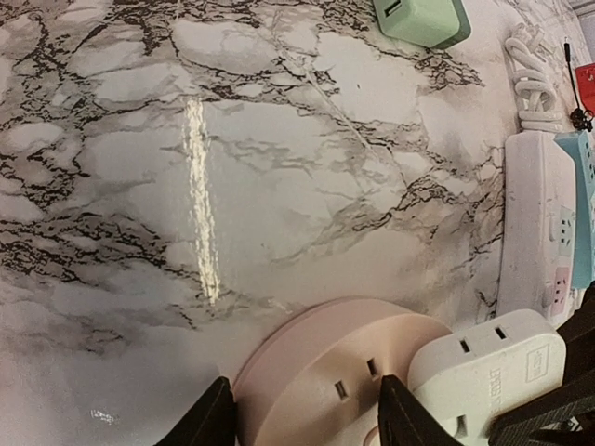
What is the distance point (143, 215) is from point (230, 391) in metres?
0.06

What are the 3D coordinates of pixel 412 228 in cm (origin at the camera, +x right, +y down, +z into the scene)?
(4.9, 0.0, 13.7)

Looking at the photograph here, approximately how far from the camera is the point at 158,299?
9.2cm

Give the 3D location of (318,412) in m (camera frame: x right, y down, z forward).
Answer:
(0.004, 0.055, 0.084)

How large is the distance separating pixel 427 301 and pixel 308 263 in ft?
0.23

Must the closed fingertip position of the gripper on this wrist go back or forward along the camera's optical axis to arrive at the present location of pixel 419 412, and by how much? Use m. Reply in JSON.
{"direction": "back", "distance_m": 0.025}

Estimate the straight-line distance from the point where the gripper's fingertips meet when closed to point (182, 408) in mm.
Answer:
46

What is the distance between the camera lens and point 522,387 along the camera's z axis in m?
0.08

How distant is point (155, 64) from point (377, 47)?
9.9 cm

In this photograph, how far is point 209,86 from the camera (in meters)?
0.10

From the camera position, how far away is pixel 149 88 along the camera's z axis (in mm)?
88

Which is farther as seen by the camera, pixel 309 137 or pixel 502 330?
pixel 309 137

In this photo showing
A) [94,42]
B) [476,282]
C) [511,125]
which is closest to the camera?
[94,42]

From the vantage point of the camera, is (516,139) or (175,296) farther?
(516,139)

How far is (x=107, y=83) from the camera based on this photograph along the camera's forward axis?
0.269 ft

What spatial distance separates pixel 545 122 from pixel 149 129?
239 millimetres

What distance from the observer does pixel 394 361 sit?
0.10 m

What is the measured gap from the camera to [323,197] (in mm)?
117

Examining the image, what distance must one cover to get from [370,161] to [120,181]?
3.74 inches

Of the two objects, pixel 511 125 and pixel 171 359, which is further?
pixel 511 125

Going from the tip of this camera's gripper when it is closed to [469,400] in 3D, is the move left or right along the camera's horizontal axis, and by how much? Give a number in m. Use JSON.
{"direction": "right", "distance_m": 0.052}

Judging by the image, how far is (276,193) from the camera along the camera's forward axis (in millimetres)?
109

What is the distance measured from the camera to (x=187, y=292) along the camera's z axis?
96mm

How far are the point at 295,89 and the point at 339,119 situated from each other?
0.85 inches

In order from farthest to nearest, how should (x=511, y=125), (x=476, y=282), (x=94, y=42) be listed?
(x=511, y=125) > (x=476, y=282) > (x=94, y=42)

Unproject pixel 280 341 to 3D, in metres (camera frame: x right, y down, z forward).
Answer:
(-0.008, 0.039, 0.103)

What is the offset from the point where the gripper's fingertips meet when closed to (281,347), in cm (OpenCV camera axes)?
(-0.8, -1.4, 0.6)
